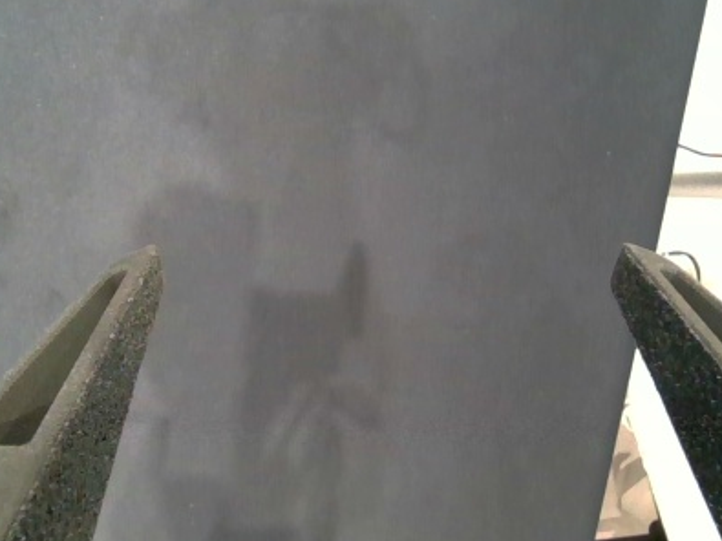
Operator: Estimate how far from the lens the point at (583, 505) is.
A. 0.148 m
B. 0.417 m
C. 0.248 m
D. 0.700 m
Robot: B
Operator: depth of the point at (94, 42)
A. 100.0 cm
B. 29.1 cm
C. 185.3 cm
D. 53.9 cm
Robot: B
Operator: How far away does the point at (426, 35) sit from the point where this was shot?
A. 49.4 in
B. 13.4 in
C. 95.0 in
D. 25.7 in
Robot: B
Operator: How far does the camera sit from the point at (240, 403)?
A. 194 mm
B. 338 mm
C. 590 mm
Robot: B
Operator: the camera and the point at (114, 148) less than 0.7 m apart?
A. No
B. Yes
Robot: B
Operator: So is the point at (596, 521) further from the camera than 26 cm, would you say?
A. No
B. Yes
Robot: B
